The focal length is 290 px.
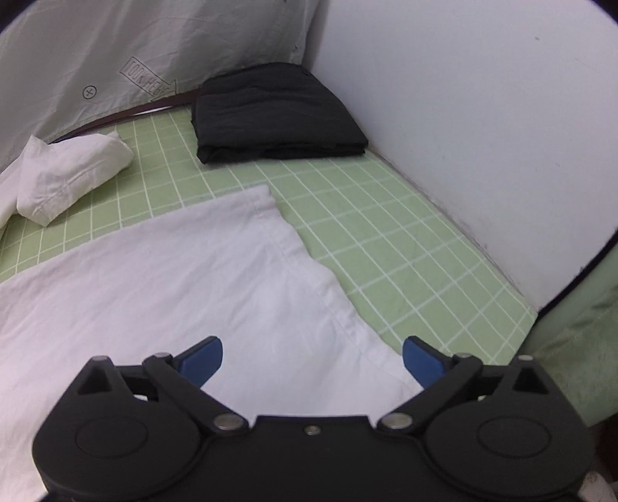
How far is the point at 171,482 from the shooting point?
0.035 m

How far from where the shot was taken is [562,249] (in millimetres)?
255

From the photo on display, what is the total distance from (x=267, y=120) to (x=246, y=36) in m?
0.244

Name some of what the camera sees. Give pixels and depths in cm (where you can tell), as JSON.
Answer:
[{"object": "pale sheet", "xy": [116, 46]}, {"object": "white wall", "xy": [483, 116], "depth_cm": 29.0}, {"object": "black garment", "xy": [274, 116], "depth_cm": 38.8}]

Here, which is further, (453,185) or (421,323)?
(453,185)

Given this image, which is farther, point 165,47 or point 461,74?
point 165,47

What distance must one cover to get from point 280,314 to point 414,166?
326 millimetres

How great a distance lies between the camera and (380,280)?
287mm

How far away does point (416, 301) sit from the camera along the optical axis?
0.918ft

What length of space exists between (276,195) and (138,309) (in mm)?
208

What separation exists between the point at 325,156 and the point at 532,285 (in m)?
0.356

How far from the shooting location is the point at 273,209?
0.318 meters

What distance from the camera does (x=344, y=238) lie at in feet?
1.034

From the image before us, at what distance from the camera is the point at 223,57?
427mm

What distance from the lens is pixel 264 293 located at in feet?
0.820

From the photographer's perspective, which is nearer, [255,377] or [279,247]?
[255,377]

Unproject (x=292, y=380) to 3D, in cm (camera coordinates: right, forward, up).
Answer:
(-1.8, 20.6, -8.5)

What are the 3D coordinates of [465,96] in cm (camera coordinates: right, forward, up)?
(19.8, 29.8, 22.9)
